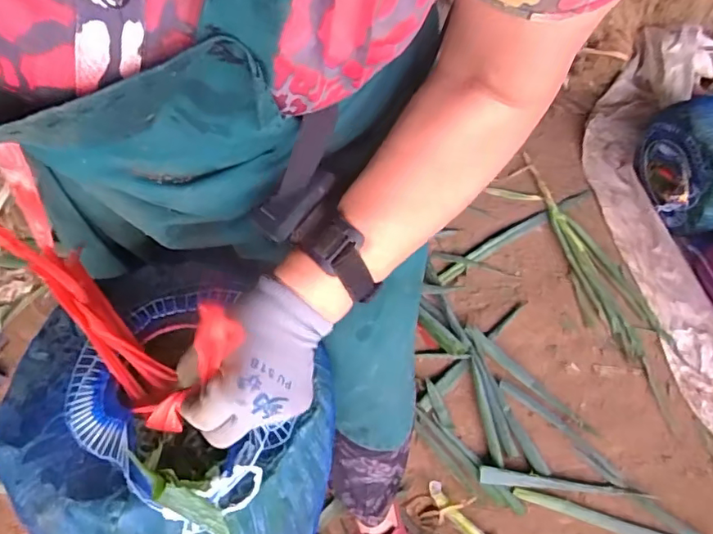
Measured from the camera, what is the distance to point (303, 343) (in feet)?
1.275

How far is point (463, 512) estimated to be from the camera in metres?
0.972

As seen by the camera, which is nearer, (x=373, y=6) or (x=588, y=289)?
(x=373, y=6)

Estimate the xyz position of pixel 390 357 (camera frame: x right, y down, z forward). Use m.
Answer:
(0.035, 0.098, 0.570)

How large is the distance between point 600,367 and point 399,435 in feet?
2.216

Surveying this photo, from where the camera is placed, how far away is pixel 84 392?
43.2 cm

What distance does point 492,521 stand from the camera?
965 millimetres

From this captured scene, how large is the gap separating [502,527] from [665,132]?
3.196 feet

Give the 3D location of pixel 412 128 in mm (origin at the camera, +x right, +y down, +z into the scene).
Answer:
(38, -95, 375)

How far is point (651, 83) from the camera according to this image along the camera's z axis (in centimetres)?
159.3

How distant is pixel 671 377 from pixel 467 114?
40.90 inches

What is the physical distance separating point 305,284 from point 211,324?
8.5 cm

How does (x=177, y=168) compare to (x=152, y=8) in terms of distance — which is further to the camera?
(x=177, y=168)

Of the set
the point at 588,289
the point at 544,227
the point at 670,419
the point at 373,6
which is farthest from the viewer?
the point at 544,227

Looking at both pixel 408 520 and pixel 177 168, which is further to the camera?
pixel 408 520

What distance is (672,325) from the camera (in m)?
1.215

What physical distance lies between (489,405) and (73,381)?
0.850 m

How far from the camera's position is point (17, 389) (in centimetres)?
44.4

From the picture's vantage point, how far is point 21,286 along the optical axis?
117.4cm

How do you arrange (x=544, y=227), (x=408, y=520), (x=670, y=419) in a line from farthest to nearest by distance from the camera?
(x=544, y=227), (x=670, y=419), (x=408, y=520)

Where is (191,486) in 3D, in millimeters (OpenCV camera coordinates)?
(-112, 150, 355)

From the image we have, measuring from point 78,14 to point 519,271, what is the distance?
1203mm

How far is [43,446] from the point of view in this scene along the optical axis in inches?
15.97
